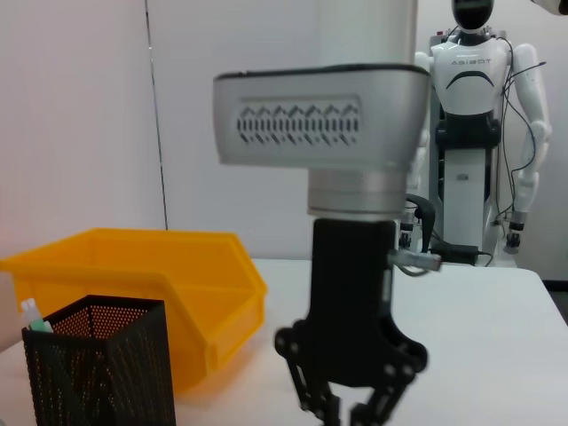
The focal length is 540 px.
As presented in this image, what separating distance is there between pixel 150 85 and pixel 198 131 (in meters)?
0.11

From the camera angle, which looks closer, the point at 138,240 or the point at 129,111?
the point at 138,240

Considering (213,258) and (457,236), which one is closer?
(213,258)

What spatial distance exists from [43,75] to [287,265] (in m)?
0.44

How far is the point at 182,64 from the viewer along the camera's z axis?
2.922ft

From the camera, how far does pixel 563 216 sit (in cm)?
263.8

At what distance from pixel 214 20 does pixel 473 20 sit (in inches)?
61.47

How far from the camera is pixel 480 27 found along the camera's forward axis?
2.15 meters

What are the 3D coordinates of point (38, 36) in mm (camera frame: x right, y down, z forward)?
(-287, -214, 655)

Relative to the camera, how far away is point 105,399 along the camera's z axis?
0.36 m

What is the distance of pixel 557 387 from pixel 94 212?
599mm

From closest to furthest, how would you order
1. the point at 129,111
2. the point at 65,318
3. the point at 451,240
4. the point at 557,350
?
1. the point at 65,318
2. the point at 557,350
3. the point at 129,111
4. the point at 451,240

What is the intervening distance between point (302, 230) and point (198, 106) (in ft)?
0.88

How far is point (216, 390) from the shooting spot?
49.5cm

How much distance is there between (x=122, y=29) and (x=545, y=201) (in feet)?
7.82

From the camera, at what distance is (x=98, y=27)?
765mm

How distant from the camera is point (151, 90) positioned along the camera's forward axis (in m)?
0.90

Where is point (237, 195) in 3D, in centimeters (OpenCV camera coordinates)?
(-6.9, -3.3, 91.4)

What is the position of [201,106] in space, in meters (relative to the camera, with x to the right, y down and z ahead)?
(-0.128, -0.181, 0.897)

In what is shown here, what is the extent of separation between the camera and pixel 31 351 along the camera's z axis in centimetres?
37.2

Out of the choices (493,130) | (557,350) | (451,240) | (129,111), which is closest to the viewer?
(557,350)

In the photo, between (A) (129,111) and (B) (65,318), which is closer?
(B) (65,318)

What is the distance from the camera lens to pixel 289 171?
88.3 cm
